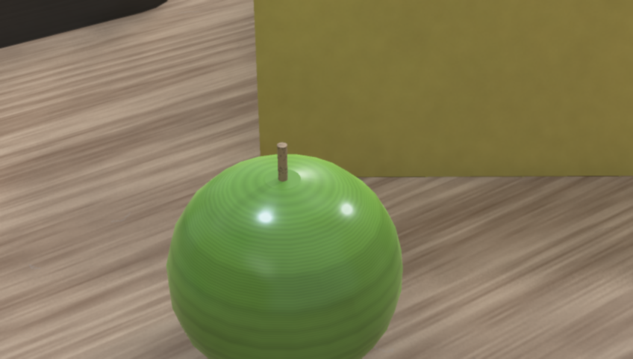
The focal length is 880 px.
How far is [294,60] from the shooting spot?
303 millimetres

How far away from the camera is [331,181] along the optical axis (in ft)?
0.74

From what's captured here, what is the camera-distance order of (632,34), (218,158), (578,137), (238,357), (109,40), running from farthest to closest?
(109,40)
(218,158)
(578,137)
(632,34)
(238,357)

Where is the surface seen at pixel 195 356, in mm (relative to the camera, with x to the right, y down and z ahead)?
(-35, 51, 254)

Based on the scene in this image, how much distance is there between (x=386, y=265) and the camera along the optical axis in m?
0.22

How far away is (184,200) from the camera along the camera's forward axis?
0.32m

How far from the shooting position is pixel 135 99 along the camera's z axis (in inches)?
15.03

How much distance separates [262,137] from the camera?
0.32 meters

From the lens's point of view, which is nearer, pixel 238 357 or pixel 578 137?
pixel 238 357

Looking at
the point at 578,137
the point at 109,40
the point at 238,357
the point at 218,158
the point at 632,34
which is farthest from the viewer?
the point at 109,40

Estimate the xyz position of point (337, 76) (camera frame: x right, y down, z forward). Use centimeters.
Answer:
(0.7, -3.6, 30.6)

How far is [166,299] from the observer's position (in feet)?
0.90

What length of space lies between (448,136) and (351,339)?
122 mm

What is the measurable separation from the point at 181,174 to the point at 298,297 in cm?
13.5

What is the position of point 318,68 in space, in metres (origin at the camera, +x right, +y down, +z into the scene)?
(0.001, -0.038, 0.305)

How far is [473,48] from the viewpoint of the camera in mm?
301

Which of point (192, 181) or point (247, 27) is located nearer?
point (192, 181)

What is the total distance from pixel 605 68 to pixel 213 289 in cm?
16.8

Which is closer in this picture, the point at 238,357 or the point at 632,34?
the point at 238,357

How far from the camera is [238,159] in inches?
13.44

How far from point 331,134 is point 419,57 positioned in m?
0.04

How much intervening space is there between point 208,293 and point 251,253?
0.050 feet
